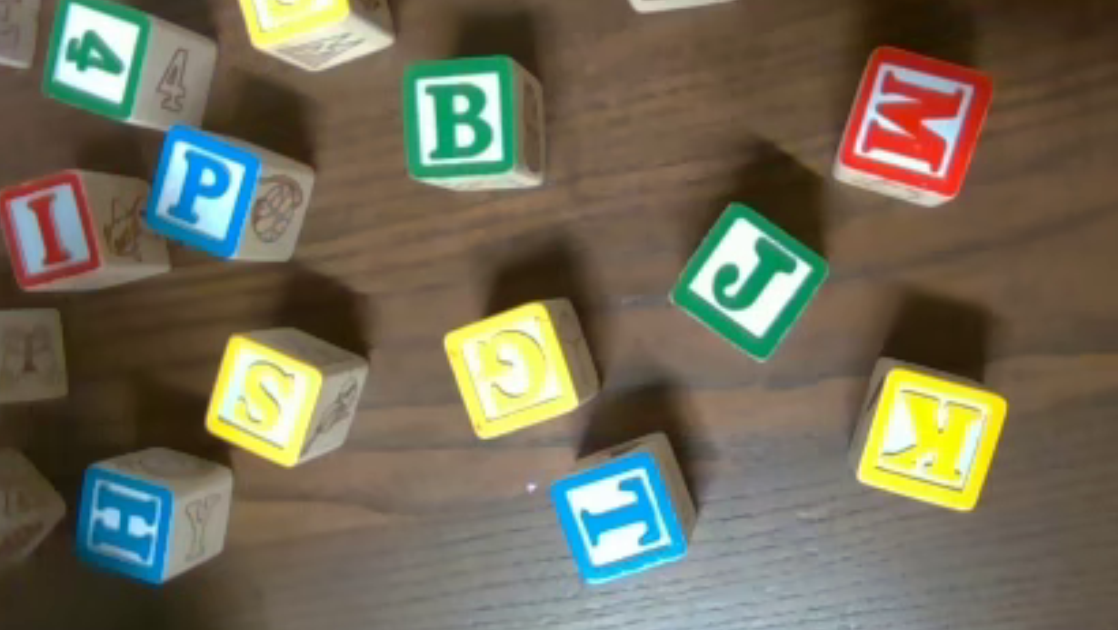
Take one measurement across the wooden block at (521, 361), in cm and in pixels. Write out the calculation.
Actual size ≈ 3.0 cm
Endpoints: (504, 315), (542, 420)
Size in pixels = √((542 − 504)² + (420 − 315)²) = 112 px
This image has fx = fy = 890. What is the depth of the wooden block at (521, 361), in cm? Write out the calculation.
Depth = focal length × actual size / size in pixels = 890 × 3.0 / 112 = 23.8 cm
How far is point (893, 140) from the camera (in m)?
0.213
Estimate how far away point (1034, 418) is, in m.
0.244
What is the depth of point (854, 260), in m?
0.247
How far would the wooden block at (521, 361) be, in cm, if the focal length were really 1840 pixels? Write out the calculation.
Depth = focal length × actual size / size in pixels = 1840 × 3.0 / 112 = 49.3 cm
